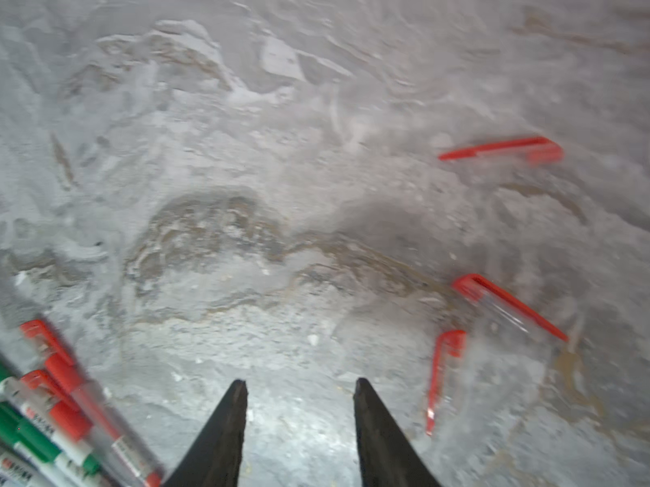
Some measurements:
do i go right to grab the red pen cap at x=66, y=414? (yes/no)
no
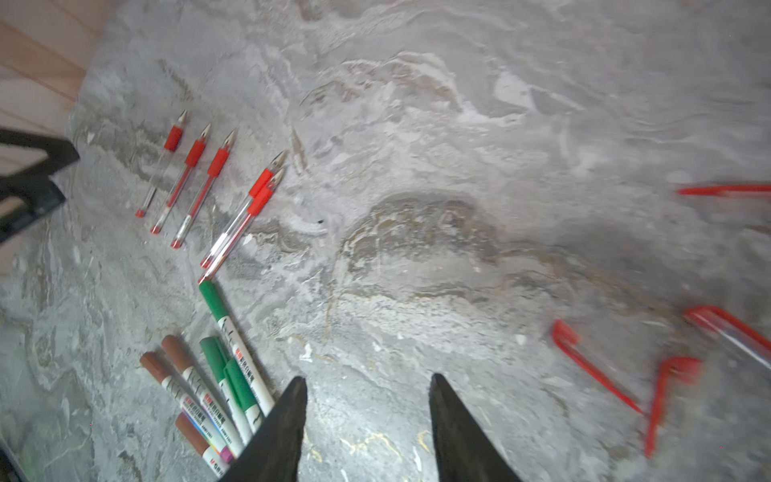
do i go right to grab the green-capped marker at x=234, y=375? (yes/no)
no
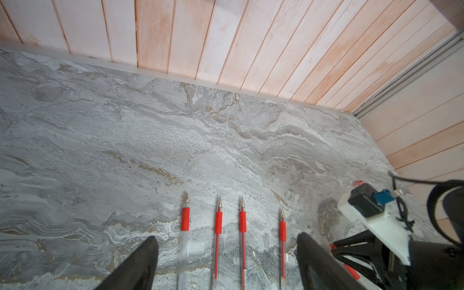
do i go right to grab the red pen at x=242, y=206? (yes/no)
yes
